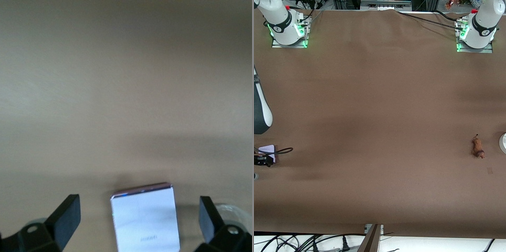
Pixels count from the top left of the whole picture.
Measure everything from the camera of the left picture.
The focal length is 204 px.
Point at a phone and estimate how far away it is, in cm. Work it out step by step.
Location: (145, 220)
Edge pixels: (113, 224), (176, 216)
Span in the image = sqrt((176 - 113)**2 + (224 - 216)**2) = 64 px
Physical span ~ 7.6 cm
Depth = focal length * physical span / span in the image = 204 * 7.6 / 64 = 24.2 cm
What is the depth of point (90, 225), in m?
0.25
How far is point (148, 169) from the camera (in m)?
0.26
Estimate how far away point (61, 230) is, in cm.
12.0
